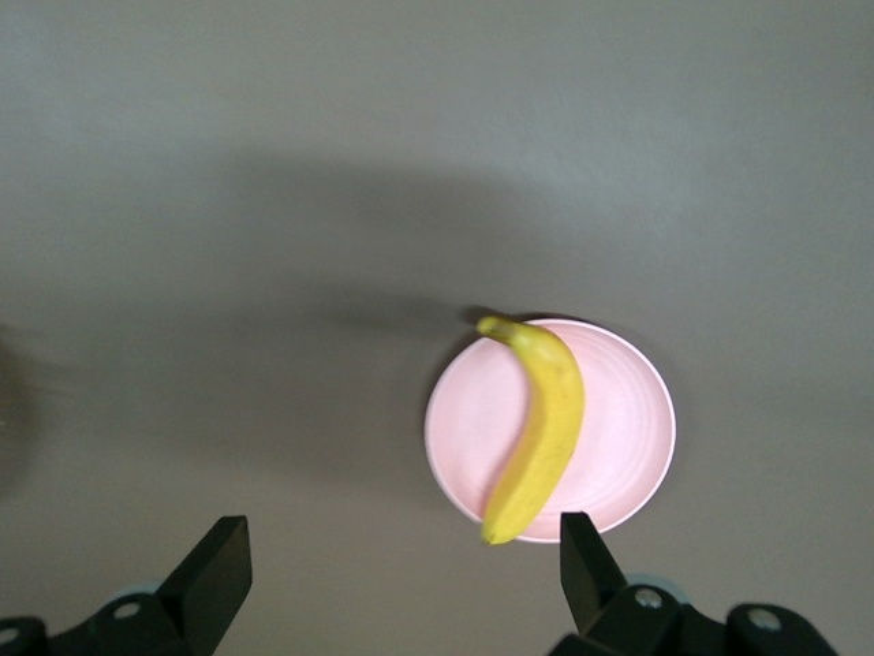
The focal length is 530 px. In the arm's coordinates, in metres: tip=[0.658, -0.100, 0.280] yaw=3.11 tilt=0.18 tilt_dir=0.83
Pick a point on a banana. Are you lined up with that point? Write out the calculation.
Banana: pixel (533, 472)
Where the gripper would land: (464, 318)
Error right in the picture ≈ 0.058 m
Error up in the picture ≈ -0.113 m
Picture right, in the arm's axes = (cos(yaw), sin(yaw)) = (cos(3.11), sin(3.11)) = (-1.000, 0.032)
Picture up, in the arm's axes = (-sin(yaw), cos(yaw)) = (-0.032, -1.000)
Move = error right · picture right + error up · picture up = 0.058 · (-1.000, 0.032) + (-0.113) · (-0.032, -1.000) = (-0.054, 0.115) m
Goal = tip + move = (0.658, -0.100) + (-0.054, 0.115) = (0.604, 0.015) m
Length of the move = √((-0.054)² + 0.115²) = 0.127 m
Lined up (within 0.02 m)? 0.127 ≥ 0.02, so no
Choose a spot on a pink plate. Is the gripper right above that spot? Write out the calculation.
Pink plate: pixel (474, 420)
Where the gripper would land: (464, 318)
Error right in the picture ≈ 0.010 m
Error up in the picture ≈ -0.086 m
Picture right, in the arm's axes = (cos(yaw), sin(yaw)) = (cos(3.11), sin(3.11)) = (-1.000, 0.032)
Picture up, in the arm's axes = (-sin(yaw), cos(yaw)) = (-0.032, -1.000)
Move = error right · picture right + error up · picture up = 0.010 · (-1.000, 0.032) + (-0.086) · (-0.032, -1.000) = (-0.007, 0.086) m
Goal = tip + move = (0.658, -0.100) + (-0.007, 0.086) = (0.651, -0.014) m
Length of the move = √((-0.007)² + 0.086²) = 0.086 m
Lined up (within 0.02 m)? 0.086 ≥ 0.02, so no
